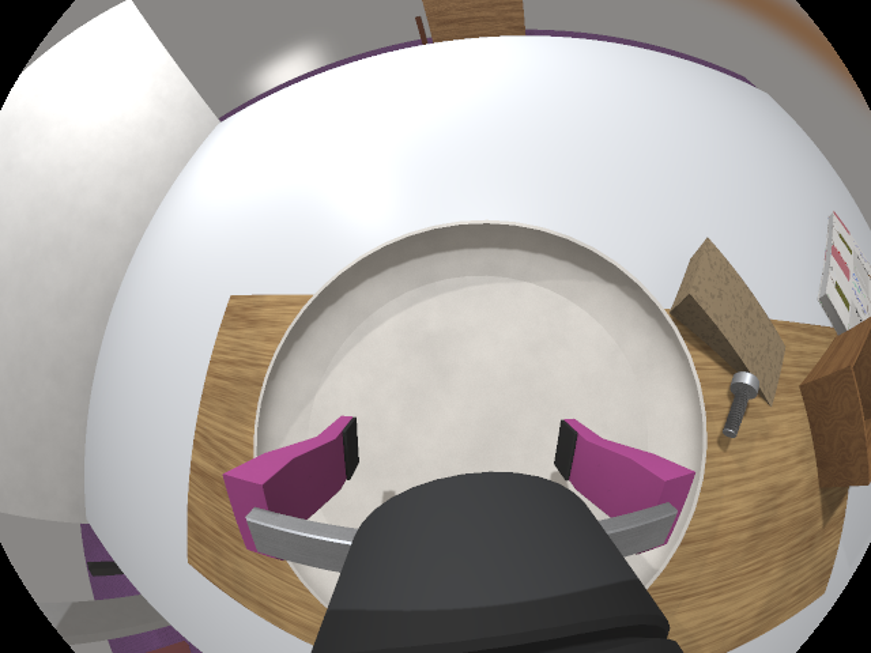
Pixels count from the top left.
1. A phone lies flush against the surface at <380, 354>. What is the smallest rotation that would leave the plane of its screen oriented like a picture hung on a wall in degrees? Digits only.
90
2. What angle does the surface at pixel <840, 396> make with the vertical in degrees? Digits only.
0
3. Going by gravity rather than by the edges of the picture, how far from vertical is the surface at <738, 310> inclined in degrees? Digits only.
76
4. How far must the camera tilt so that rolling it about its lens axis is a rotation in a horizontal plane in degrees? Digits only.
25
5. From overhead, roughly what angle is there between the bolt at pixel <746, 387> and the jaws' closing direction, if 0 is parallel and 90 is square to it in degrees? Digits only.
53
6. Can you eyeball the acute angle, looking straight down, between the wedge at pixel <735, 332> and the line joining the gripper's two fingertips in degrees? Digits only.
40
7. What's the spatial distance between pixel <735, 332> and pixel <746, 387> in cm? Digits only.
4
